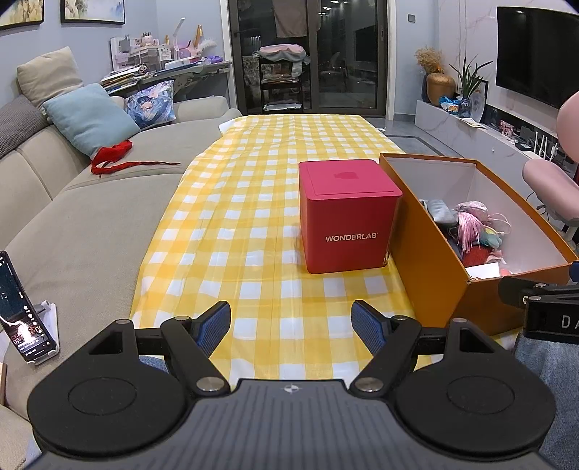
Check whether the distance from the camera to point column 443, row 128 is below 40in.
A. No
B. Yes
A
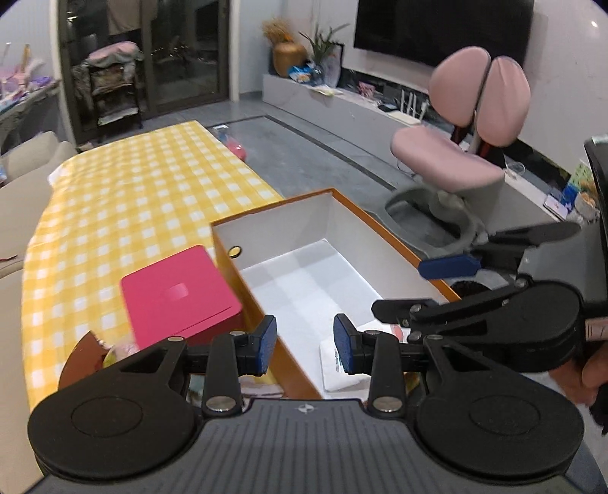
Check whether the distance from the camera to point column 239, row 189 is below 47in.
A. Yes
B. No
A
